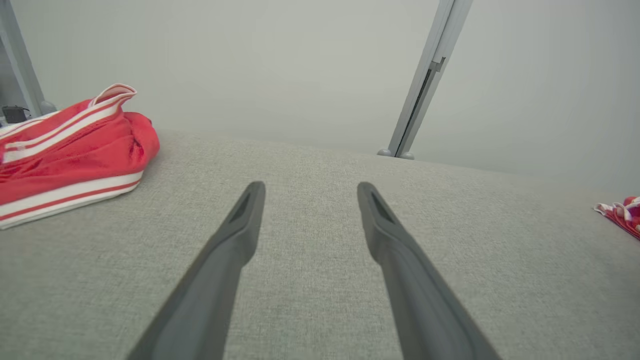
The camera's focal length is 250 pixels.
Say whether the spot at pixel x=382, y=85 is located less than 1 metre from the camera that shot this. Yes.
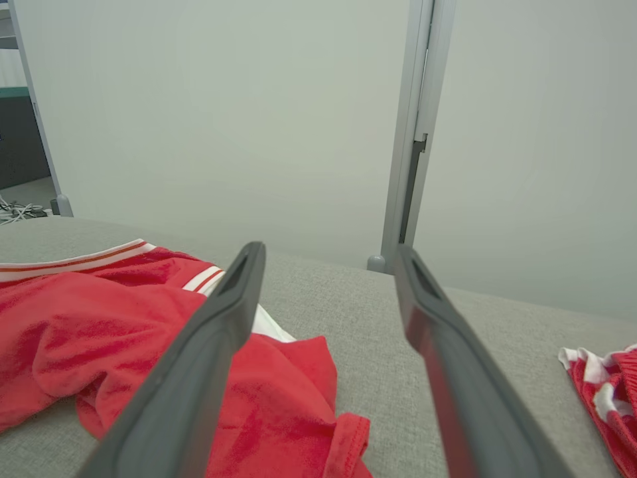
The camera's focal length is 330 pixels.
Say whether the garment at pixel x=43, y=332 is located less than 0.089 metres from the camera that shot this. No.
